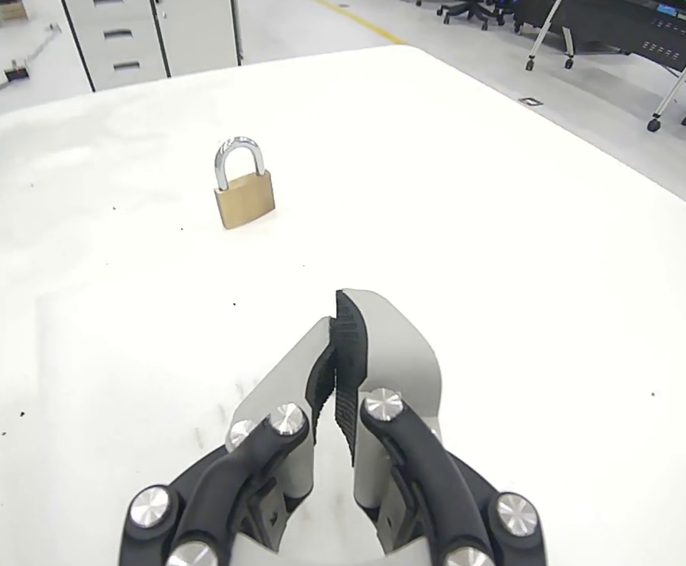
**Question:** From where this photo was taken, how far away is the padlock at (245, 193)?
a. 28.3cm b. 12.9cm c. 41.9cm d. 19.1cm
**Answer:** a. 28.3cm

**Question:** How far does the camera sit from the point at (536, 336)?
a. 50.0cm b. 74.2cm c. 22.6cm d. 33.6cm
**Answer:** c. 22.6cm

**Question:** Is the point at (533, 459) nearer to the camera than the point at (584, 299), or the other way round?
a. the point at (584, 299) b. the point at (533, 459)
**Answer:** b. the point at (533, 459)

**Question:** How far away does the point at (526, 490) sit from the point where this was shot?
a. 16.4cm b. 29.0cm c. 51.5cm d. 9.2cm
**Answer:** a. 16.4cm

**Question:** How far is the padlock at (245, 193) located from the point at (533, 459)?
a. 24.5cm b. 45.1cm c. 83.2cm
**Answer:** a. 24.5cm

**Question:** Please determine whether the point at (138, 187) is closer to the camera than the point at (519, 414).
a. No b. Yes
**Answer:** a. No

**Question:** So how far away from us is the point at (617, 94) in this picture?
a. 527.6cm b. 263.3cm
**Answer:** b. 263.3cm

